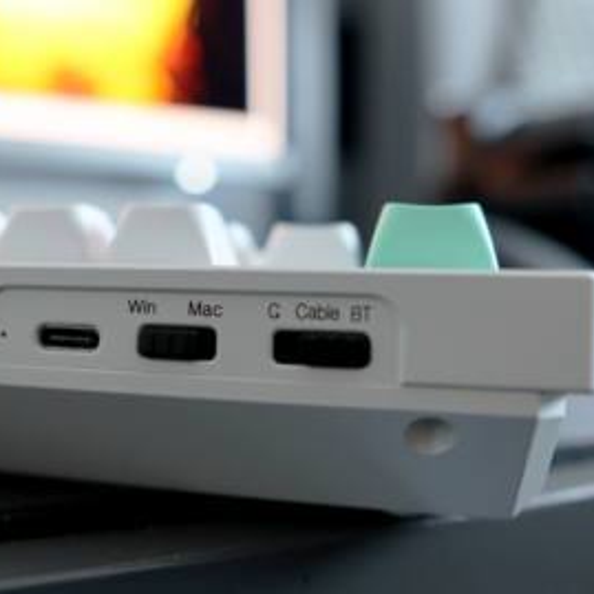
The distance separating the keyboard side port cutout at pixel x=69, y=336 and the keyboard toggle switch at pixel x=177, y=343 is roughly 19 mm.
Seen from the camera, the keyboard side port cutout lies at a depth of 253 mm.
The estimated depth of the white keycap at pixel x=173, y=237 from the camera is 259 mm.
